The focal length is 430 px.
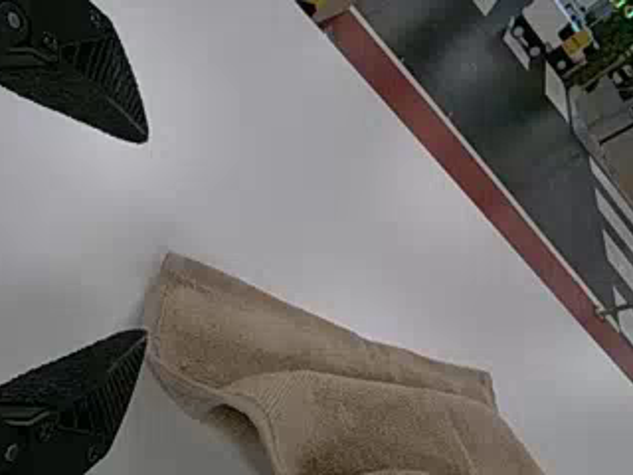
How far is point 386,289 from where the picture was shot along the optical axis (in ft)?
1.247

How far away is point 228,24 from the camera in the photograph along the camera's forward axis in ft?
1.343

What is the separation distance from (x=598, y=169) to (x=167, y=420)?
6.782 m

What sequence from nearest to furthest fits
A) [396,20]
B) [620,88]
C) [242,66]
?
[242,66] < [396,20] < [620,88]

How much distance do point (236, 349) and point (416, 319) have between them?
0.615 feet

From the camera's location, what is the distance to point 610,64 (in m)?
7.213

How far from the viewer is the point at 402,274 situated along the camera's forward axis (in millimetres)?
405

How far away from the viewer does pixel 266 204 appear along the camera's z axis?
0.333 meters

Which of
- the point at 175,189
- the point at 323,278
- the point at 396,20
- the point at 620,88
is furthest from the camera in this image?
the point at 620,88

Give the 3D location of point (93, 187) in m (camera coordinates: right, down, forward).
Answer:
(-0.131, -0.030, 0.249)

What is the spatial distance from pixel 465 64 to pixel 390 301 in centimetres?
423.0

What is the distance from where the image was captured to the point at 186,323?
24.8cm

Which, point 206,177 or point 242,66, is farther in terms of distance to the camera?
point 242,66

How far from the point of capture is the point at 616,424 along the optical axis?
21.67 inches

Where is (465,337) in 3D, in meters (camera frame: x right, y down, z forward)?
(0.147, 0.099, 0.425)

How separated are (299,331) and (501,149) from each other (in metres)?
3.611

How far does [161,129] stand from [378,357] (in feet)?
0.768

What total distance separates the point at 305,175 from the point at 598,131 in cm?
790.8

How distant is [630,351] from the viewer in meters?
3.208

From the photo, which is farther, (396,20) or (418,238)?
(396,20)

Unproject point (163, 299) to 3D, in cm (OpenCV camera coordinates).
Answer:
(-8.8, 3.6, 24.5)

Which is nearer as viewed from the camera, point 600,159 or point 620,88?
point 600,159

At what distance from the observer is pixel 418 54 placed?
10.703 feet
